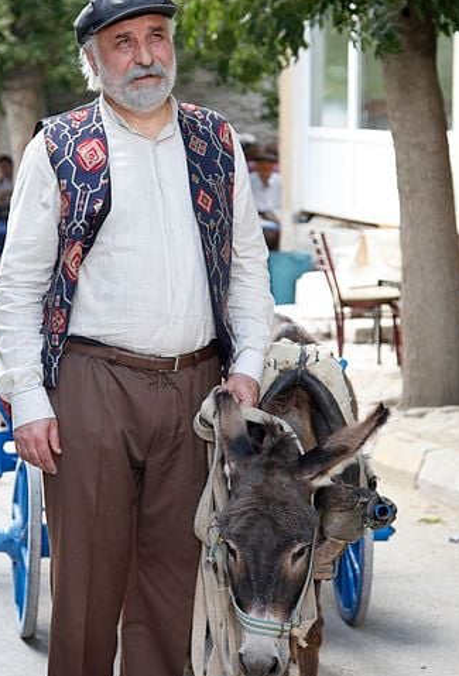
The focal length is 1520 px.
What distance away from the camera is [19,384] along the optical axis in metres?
4.23

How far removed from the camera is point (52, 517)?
437 centimetres

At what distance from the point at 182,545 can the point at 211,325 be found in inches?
25.7

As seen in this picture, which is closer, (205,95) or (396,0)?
(396,0)

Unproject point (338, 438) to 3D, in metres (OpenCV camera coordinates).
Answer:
(0.30, 0.27, 4.11)

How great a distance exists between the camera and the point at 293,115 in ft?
63.1

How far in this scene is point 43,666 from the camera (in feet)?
18.8

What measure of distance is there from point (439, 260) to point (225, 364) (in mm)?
5593

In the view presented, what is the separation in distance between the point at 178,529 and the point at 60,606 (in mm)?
407

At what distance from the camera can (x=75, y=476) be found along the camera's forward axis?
427 centimetres

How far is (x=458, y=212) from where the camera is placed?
1481cm

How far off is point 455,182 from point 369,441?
1108 centimetres

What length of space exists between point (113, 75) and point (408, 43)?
19.1ft

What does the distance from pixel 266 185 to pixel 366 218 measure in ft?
5.89

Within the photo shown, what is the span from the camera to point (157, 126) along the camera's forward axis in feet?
14.2

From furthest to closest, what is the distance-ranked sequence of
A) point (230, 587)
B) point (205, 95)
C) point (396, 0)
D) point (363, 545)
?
point (205, 95) → point (396, 0) → point (363, 545) → point (230, 587)

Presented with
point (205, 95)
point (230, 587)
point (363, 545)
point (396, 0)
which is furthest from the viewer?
point (205, 95)

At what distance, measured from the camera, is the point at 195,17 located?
10759mm

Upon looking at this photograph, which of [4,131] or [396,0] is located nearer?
[396,0]

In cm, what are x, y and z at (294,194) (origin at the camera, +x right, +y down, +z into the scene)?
(82, -182, 1918)

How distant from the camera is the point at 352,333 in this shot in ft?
45.9

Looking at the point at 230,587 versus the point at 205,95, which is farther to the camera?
the point at 205,95

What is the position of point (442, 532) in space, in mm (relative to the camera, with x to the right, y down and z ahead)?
(1085, 992, 7702)
